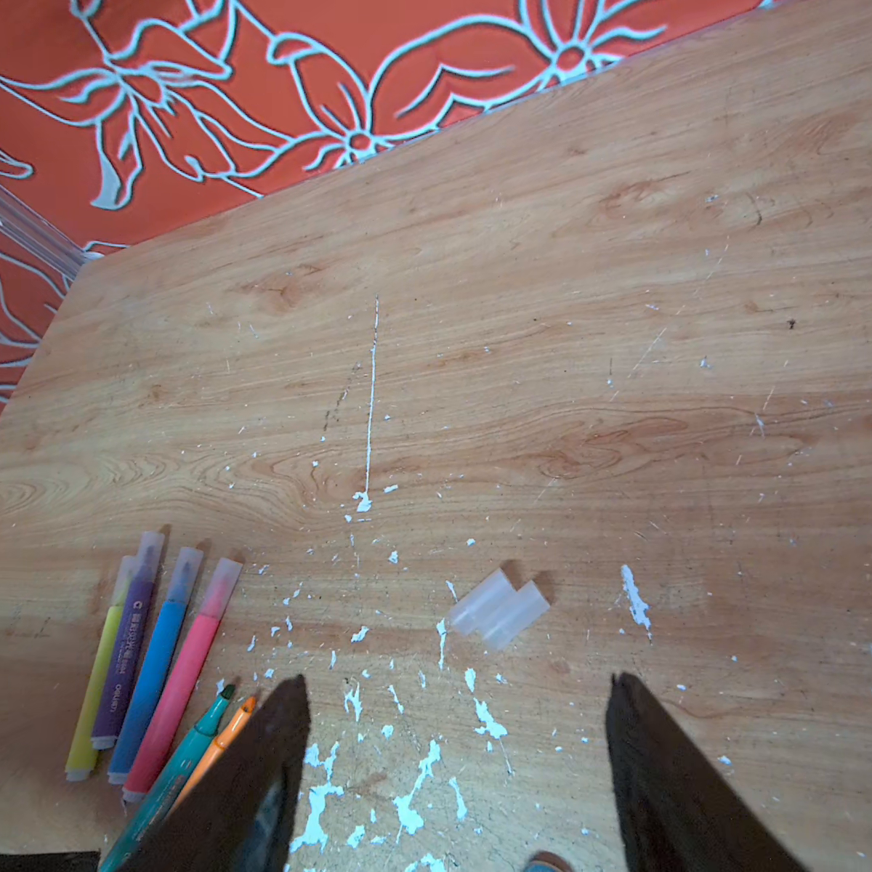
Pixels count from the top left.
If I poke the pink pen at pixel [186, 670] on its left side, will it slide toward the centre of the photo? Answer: Yes.
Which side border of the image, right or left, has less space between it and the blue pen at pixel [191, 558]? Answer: Left.
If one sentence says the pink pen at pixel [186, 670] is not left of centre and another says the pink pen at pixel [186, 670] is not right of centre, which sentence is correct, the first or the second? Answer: The second.
